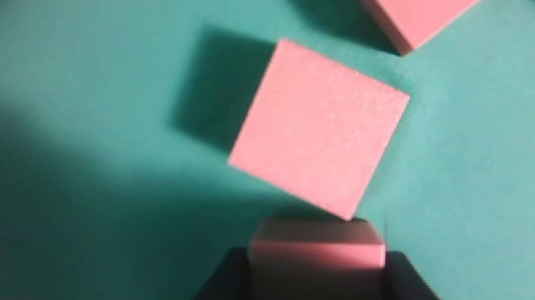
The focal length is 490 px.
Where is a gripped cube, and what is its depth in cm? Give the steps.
Location: (316, 269)
Edges: (251, 297), (381, 299)
Size in pixels = √((381 − 251)² + (299 − 297)²) = 130 px
True size ≈ 2.9 cm
Depth = focal length × true size / size in pixels = 490 × 2.9 / 130 = 10.9 cm
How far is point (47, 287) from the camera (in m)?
0.146
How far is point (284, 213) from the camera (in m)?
0.138
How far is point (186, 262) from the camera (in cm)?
14.1
